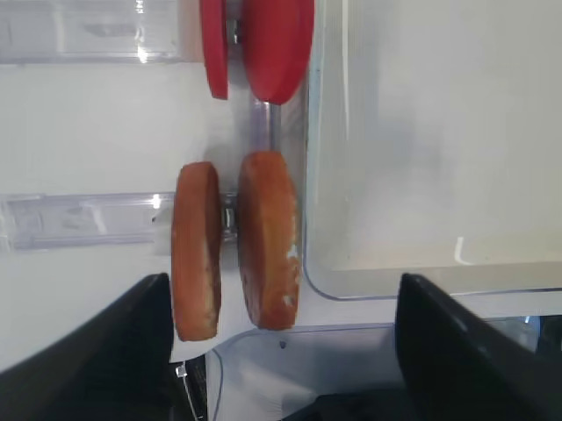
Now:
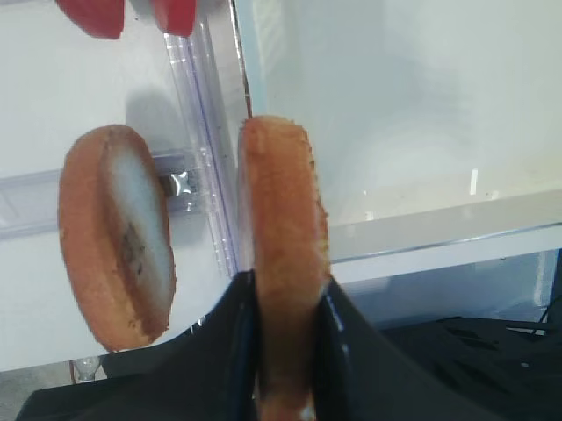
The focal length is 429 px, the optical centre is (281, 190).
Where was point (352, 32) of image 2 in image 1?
[389, 116]
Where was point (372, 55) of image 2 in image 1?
[402, 136]
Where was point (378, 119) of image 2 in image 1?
[401, 186]
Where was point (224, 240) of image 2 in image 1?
hidden
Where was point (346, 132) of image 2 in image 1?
[374, 192]
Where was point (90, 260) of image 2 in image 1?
[192, 257]
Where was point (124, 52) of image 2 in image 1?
[212, 108]
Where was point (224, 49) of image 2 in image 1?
[289, 116]
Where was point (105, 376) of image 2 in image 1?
hidden
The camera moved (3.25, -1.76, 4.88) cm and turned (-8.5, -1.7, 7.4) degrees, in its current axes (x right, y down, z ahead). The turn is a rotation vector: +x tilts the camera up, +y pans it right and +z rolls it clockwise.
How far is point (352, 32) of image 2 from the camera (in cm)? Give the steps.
In image 1: (389, 116)
Lens distortion: small
Without the rotation = (389, 116) rotated by (8.5, 1.7, -7.4) degrees = (392, 32)
Parallax in x = 392 − 352 = 40 px
Pixels from centre = 392 − 281 = 111 px
Depth = (focal length × move right − pixels from centre × move ahead) / parallax = (429 × 3.25 − 111 × 4.88) / 40 = (1394.25 − 541.68) / 40 = 852.57 / 40 = 21.3 cm
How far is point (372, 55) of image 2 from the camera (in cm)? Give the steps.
In image 1: (402, 136)
Lens distortion: small
Without the rotation = (402, 136) rotated by (8.5, 1.7, -7.4) degrees = (408, 52)
Parallax in x = 408 − 372 = 36 px
Pixels from centre = 408 − 281 = 127 px
Depth = (focal length × move right − pixels from centre × move ahead) / parallax = (429 × 3.25 − 127 × 4.88) / 36 = (1394.25 − 619.76) / 36 = 774.49 / 36 = 21.5 cm
